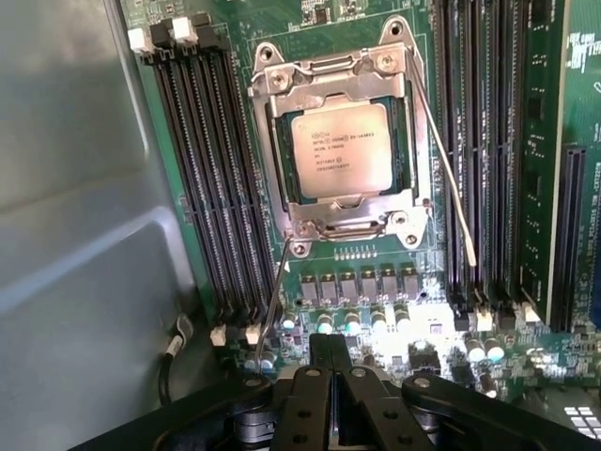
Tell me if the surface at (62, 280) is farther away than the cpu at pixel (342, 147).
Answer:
No.
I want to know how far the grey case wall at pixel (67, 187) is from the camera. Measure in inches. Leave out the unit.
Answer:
5.1
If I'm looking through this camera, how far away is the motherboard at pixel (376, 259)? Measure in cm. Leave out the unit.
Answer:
19.0
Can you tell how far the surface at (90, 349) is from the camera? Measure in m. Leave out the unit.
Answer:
0.135
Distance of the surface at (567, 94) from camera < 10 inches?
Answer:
Yes.
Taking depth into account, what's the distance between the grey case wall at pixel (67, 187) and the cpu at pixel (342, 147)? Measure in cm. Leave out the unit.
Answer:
11.0
